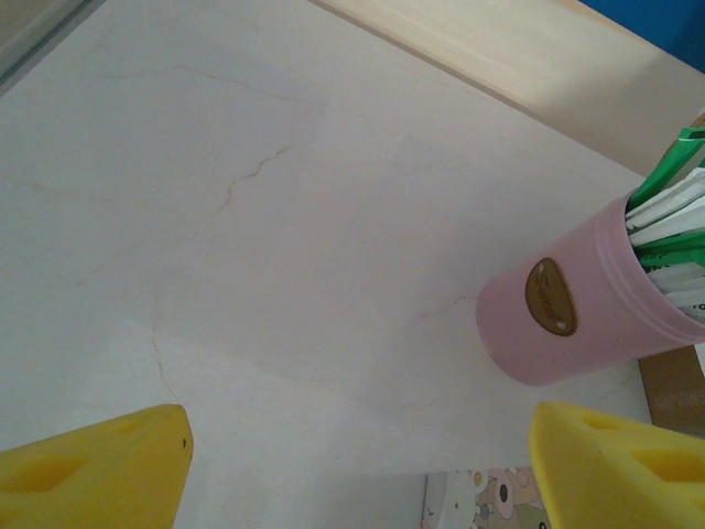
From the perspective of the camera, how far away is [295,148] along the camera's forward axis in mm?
397

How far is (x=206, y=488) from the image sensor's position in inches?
10.20

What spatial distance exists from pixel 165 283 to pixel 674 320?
0.321 metres

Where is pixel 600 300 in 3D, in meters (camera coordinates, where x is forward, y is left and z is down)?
(0.270, -0.155, 0.023)

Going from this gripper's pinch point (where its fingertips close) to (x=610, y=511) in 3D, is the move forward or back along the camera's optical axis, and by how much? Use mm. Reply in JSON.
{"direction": "back", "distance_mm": 27}

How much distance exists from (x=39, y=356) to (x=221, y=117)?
0.773 ft

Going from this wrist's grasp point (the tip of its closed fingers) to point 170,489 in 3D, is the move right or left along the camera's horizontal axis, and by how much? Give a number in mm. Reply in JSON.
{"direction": "left", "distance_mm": 38}

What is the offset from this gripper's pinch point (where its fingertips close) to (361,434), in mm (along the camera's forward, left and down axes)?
(211, -5, 86)

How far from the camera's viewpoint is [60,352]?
26.4 cm

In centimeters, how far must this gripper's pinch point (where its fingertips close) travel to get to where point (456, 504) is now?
21.6

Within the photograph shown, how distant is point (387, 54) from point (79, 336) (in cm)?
42.8

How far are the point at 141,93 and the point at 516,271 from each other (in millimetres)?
349

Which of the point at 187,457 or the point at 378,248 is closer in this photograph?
the point at 187,457

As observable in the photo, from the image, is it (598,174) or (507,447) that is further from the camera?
(598,174)

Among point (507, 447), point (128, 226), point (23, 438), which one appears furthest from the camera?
point (507, 447)

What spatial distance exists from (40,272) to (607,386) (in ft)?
1.542

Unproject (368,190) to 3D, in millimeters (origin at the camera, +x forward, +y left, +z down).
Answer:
(405, -14, -69)

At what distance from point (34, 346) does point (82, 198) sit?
0.109 meters

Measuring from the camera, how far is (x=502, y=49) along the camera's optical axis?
505 mm

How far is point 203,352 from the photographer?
0.293 metres

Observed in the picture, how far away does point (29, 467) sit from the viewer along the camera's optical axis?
0.069 metres

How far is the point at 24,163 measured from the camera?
307 mm

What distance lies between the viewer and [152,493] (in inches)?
3.09

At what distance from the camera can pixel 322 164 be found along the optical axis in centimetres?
39.9

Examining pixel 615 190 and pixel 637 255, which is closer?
pixel 637 255

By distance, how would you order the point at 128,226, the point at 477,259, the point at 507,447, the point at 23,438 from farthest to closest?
the point at 477,259, the point at 507,447, the point at 128,226, the point at 23,438

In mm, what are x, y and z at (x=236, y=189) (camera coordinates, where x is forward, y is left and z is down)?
(357, 96, -62)
